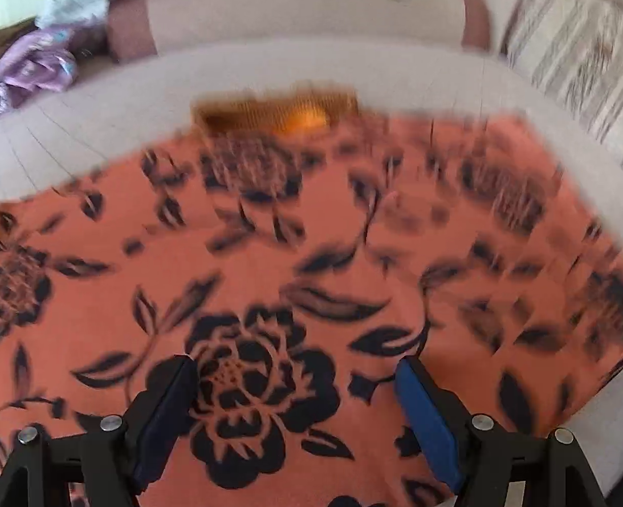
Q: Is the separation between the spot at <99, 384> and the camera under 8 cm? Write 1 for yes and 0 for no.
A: 0
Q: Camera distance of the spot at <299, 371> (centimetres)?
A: 11.4 cm
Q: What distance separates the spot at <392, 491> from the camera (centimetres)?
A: 8.3 cm
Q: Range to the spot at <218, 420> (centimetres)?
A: 9.9 cm
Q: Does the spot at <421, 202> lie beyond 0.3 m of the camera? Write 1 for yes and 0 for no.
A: 0
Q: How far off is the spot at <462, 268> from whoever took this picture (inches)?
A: 5.8 in
